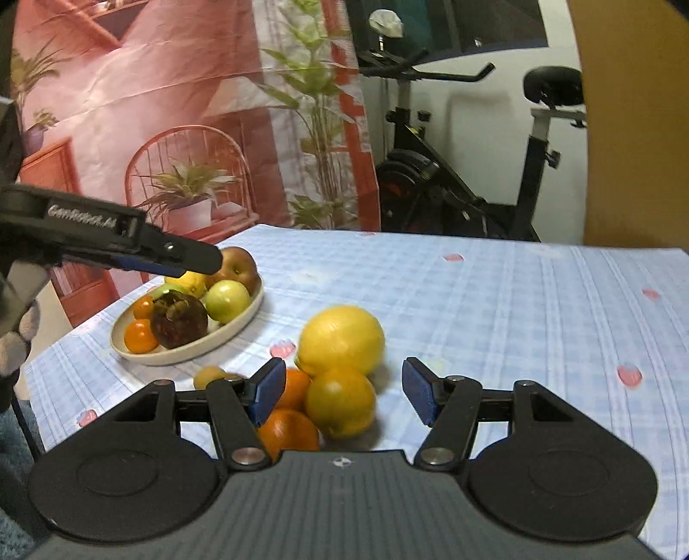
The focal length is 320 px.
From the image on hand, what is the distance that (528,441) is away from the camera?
0.178 feet

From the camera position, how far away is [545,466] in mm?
45

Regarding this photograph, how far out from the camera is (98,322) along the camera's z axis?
15.23 inches

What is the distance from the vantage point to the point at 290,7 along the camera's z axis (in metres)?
0.828

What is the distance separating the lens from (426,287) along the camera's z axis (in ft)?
1.143

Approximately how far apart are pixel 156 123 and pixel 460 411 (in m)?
1.031

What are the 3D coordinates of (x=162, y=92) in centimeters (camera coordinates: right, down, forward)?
(-53.6, -57.1, 73.2)

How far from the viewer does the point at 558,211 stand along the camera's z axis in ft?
3.296

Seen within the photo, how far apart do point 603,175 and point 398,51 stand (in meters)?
1.463

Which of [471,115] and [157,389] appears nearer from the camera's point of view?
[157,389]

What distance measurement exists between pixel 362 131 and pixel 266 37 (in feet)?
1.701

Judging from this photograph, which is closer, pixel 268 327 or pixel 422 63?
pixel 268 327

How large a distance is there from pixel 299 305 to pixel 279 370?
235 millimetres

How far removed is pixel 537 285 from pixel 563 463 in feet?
1.049

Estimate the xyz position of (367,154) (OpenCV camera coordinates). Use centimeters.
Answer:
(10.4, -50.2, 119.2)

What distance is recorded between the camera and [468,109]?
115.8 centimetres

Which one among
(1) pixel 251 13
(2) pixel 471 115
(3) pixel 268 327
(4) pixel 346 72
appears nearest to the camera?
(3) pixel 268 327

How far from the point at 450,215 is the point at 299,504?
123.4cm

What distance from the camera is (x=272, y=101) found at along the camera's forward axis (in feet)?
3.073

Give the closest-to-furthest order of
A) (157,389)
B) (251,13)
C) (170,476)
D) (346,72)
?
(170,476) → (157,389) → (251,13) → (346,72)

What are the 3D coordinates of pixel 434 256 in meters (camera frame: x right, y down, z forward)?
(0.124, -0.037, 0.420)

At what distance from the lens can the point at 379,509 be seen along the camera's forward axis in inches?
1.69
